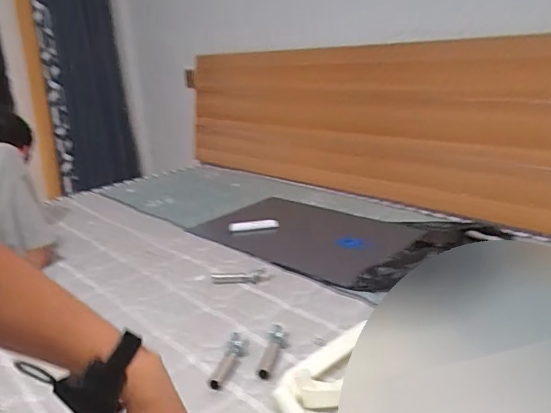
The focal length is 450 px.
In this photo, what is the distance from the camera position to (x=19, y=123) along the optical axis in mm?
1212

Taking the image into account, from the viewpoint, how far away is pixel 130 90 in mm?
2424

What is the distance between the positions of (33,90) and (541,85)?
7.396 feet

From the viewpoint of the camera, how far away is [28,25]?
2.178m

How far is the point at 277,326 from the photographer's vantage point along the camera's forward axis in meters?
0.819

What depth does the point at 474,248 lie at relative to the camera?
3.673 ft

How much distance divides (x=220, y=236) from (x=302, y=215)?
1.043ft

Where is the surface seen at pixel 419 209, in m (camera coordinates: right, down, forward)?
(0.420, 0.010, 1.307)

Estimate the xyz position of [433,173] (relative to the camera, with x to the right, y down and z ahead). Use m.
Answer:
(0.445, -0.093, 1.267)

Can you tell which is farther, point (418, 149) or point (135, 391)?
point (418, 149)

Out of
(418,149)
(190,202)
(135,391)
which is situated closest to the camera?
(135,391)

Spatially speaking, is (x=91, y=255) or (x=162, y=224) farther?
(x=162, y=224)

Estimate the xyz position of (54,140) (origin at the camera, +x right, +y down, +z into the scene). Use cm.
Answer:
(-109.8, -32.7, 222.4)

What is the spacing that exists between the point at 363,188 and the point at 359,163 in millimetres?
80

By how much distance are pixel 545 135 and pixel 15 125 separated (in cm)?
134.4

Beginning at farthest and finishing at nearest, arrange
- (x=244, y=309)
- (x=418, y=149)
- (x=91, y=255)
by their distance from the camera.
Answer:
(x=418, y=149) > (x=91, y=255) > (x=244, y=309)

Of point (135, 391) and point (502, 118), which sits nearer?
point (135, 391)

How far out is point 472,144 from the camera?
116.8cm

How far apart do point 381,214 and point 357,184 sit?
5.36 inches

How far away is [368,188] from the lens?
141.2 centimetres

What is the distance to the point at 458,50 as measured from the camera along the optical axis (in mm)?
1108

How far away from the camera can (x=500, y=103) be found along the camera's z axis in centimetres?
107.5

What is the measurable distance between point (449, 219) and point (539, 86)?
39.3 centimetres
